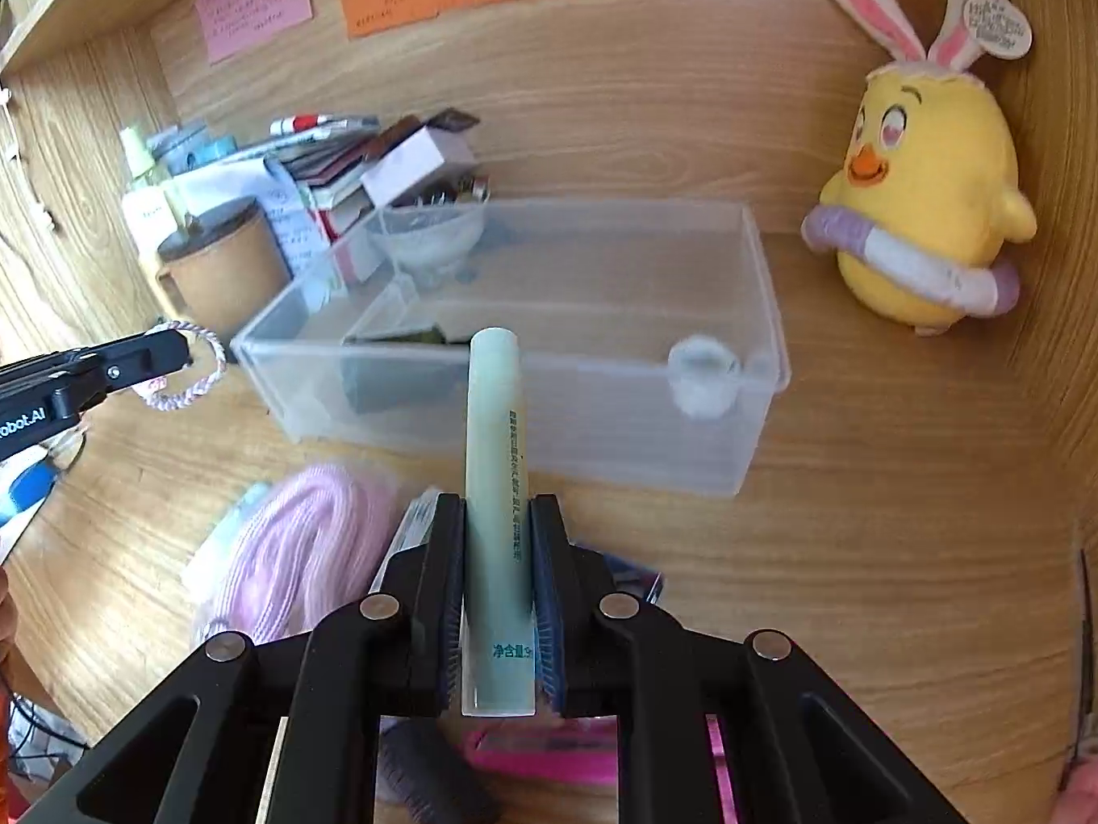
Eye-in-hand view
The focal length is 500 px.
Suppose a sheet of paper hides the photo's left half. Would most of the yellow bunny-eared chick plush seen at <892, 171> be hidden?
A: no B: yes
Answer: A
Is less or more of the yellow bunny-eared chick plush seen at <892, 171> found on the photo's right half than on its left half?
A: less B: more
Answer: B
Suppose a laser rangefinder on the camera measures both. Which reflection returns sooner, the pale green tube seen at <498, 678> or the yellow bunny-eared chick plush seen at <892, 171>?
A: the yellow bunny-eared chick plush B: the pale green tube
Answer: B
